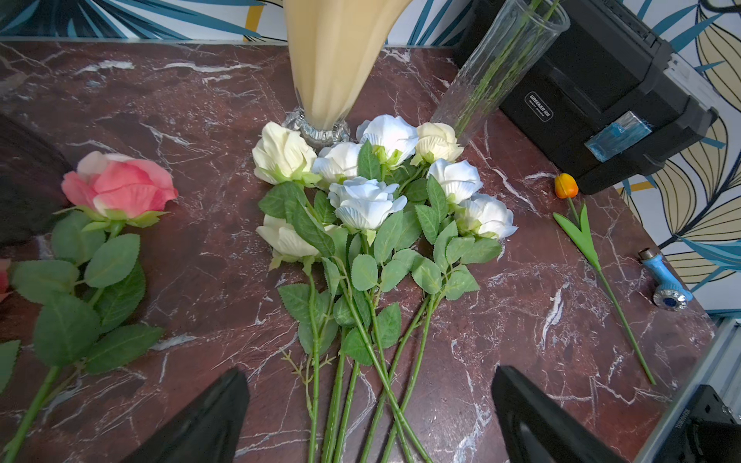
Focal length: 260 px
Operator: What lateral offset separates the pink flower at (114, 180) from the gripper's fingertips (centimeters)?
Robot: 22.7 left
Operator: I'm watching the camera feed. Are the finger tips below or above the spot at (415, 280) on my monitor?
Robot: below
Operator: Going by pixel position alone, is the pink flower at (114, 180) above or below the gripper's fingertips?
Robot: above
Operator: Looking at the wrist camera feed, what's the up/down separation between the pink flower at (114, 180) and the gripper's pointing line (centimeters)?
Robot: 2.1 up
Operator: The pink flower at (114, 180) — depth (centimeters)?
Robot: 22.9
